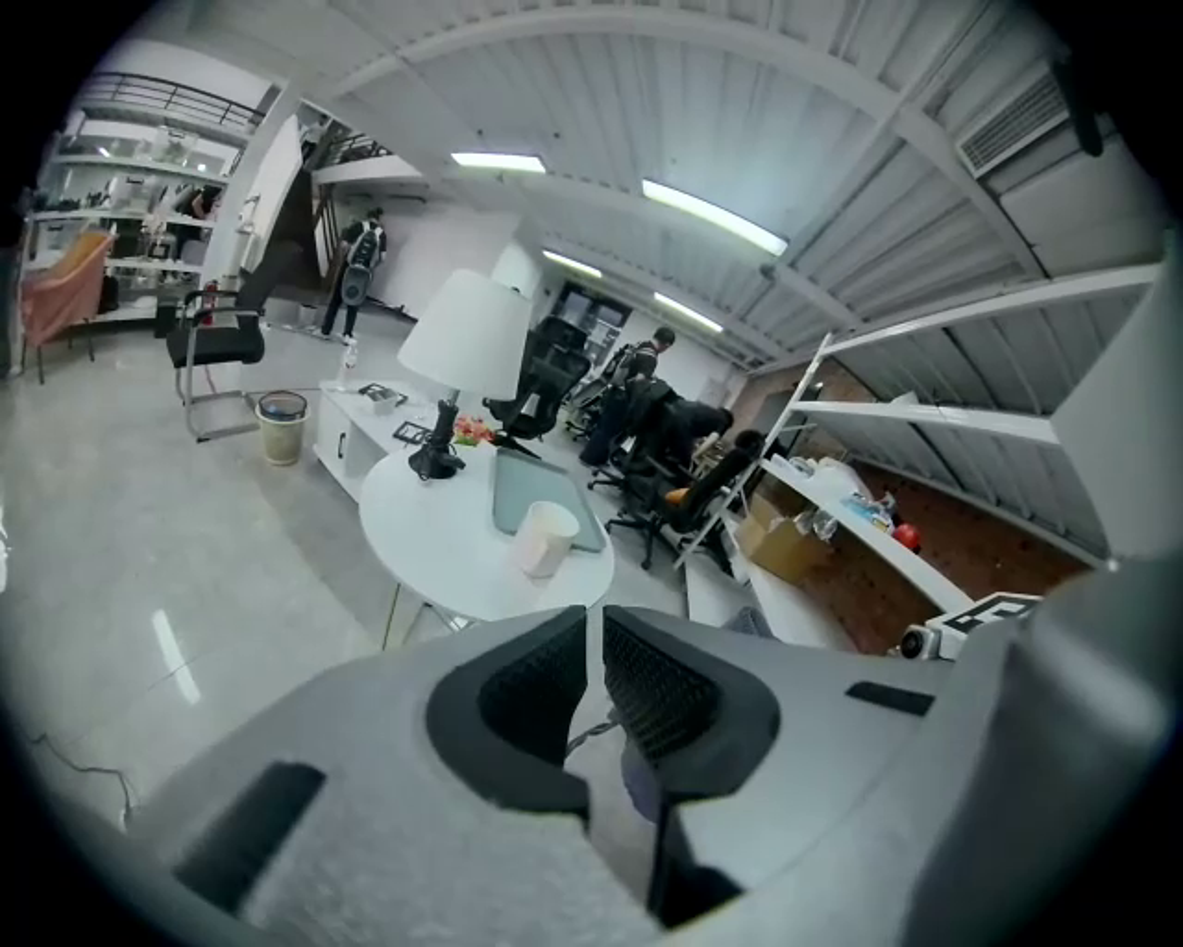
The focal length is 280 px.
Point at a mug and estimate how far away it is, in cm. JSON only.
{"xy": [546, 539], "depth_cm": 37.6}
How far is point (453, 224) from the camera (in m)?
3.335
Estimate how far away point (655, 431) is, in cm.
219.6
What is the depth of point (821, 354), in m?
1.426
